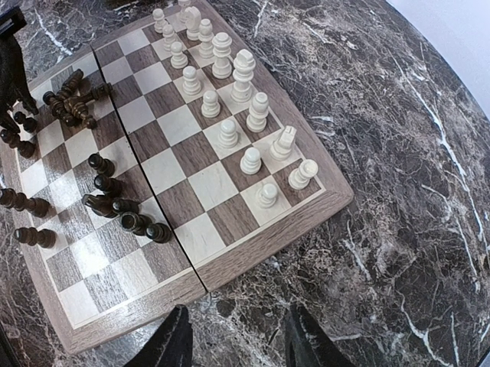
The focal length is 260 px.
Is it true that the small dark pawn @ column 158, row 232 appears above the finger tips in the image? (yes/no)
Yes
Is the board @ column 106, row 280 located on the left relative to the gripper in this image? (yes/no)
Yes
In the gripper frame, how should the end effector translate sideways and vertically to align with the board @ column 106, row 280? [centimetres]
left 10.5 / down 5.9
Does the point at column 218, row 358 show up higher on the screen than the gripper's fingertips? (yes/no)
No
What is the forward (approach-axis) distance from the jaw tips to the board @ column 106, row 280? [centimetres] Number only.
6.7
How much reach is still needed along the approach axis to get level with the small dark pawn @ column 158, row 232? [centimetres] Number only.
7.7
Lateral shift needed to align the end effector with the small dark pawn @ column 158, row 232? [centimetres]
left 5.4
